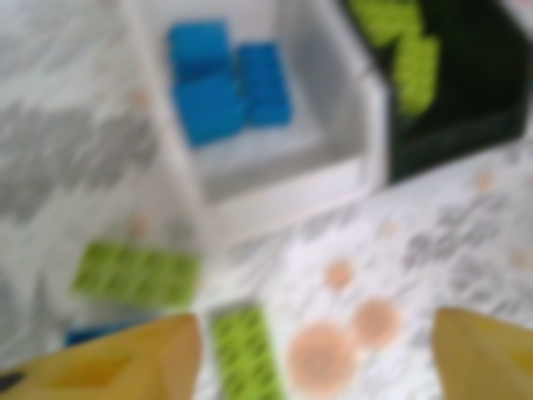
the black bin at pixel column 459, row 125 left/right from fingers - Right by 99 millimeters.
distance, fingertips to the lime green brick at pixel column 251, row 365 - 135 millimeters.
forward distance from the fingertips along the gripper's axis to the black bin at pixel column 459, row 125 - 175 millimeters.
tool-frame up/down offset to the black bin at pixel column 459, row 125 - Up by 3 millimeters.
